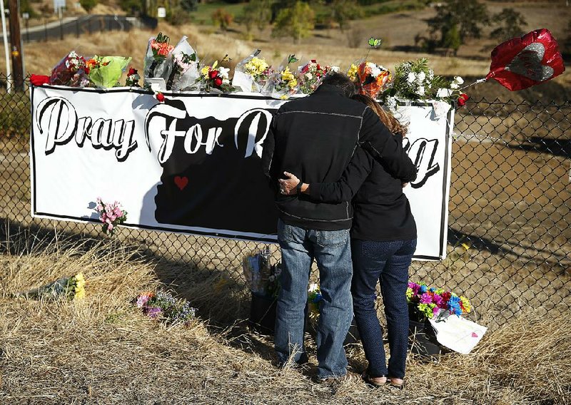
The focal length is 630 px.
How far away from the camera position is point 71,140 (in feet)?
17.1

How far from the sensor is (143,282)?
513 cm

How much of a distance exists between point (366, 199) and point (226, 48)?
1400 inches

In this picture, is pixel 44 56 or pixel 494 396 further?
pixel 44 56

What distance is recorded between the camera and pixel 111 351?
4.11m

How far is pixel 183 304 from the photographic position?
4590 mm

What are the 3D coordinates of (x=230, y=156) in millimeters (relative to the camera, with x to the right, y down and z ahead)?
(-419, -353, 4871)

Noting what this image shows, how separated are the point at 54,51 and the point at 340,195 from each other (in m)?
29.1

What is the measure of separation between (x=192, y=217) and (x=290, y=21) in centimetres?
4736

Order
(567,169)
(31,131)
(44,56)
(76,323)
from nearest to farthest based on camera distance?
(76,323)
(31,131)
(567,169)
(44,56)

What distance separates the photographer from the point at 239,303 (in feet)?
15.9

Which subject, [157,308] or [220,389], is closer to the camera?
[220,389]

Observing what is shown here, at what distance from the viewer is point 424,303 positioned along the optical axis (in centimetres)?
421

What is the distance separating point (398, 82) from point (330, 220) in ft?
4.47

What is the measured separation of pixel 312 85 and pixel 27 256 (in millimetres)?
2816

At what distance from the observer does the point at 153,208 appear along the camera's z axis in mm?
5051

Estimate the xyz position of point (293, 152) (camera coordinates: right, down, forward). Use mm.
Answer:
(46, -276, 3535)

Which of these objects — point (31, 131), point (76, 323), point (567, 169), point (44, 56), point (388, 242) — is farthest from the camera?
point (44, 56)

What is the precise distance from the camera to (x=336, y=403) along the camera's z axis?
362 centimetres

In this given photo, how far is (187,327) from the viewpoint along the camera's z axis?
4508mm

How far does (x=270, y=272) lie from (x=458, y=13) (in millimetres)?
48880

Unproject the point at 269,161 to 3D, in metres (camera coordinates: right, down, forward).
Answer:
(-0.09, -0.24, 3.69)

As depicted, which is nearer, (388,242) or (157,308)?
(388,242)
